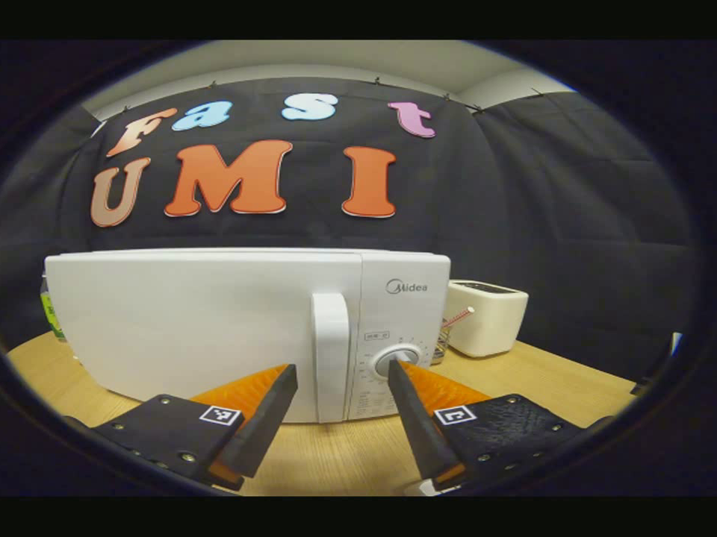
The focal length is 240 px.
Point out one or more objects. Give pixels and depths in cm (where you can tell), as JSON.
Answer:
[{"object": "green bottle", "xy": [50, 312]}, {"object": "white toaster-like appliance", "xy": [487, 317], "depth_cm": 34.7}, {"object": "white microwave", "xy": [202, 328], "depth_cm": 14.5}, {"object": "wooden table", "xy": [337, 456]}]

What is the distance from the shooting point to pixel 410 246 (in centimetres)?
59.4

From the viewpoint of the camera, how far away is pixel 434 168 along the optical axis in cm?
59.6

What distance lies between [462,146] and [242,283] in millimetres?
758

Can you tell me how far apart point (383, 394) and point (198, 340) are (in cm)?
17.3

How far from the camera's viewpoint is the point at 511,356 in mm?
371

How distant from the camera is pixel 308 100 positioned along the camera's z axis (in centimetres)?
57.8

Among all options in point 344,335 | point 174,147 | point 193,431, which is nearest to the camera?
point 193,431

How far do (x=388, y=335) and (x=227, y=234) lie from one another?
0.560 metres

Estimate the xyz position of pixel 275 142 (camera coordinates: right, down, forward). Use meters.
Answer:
(-0.224, -0.413, 0.566)

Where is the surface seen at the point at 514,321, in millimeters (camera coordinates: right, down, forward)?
(297, 108, 369)

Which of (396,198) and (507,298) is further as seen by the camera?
(396,198)

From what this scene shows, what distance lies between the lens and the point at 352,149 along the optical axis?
57.6 centimetres

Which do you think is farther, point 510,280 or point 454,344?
point 510,280

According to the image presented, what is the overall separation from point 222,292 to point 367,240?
0.465m

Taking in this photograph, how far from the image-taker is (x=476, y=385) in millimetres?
291

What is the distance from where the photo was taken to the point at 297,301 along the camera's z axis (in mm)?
158

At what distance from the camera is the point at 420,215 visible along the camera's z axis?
0.594 m
